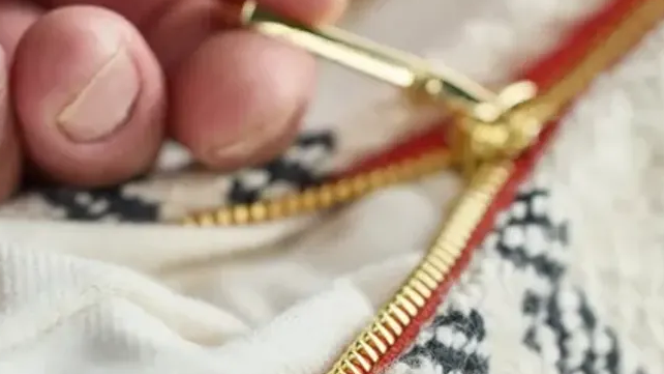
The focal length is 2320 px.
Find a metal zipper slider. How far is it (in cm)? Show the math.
Pixel: (420, 81)
Endpoints: (243, 6), (534, 138)
Size in pixels = √((534 - 243)² + (138 - 6)²) = 320 px
Actual size ≈ 3.7 cm
Depth = focal length · actual size / size in pixels = 2320 · 3.7 / 320 = 26.8 cm
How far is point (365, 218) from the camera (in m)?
0.262
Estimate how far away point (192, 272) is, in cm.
25.8
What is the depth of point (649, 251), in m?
0.263
